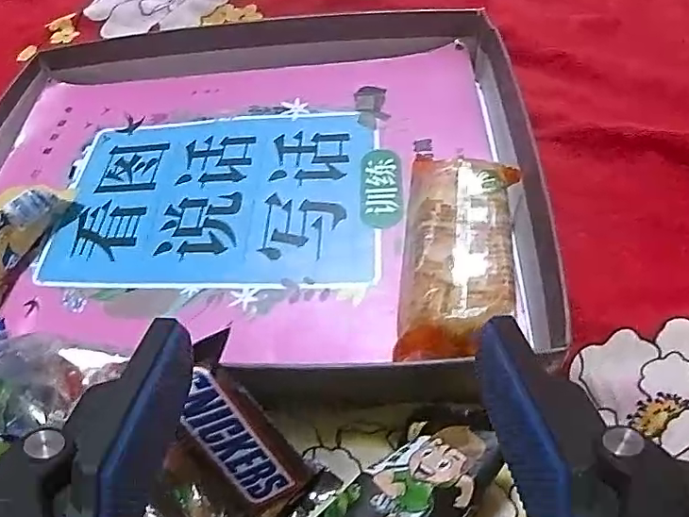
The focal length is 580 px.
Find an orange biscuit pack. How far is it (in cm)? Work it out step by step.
Position in the image: (454, 250)
Opposite edges: (403, 256), (514, 266)
Span in the image = sqrt((514 - 403)**2 + (266 - 256)**2) = 111 px
Actual span ~ 4.3 cm
Distance from the camera = focal length * actual span / span in the image = 580 * 4.3 / 111 = 22.5 cm
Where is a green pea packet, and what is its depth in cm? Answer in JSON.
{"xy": [412, 500], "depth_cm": 14.5}
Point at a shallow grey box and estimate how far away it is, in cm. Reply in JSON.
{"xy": [518, 140], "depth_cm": 26.6}
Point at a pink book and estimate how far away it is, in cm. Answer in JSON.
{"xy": [249, 121], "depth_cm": 32.4}
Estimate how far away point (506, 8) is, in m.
0.368
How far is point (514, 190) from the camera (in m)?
0.256
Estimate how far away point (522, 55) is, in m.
0.338
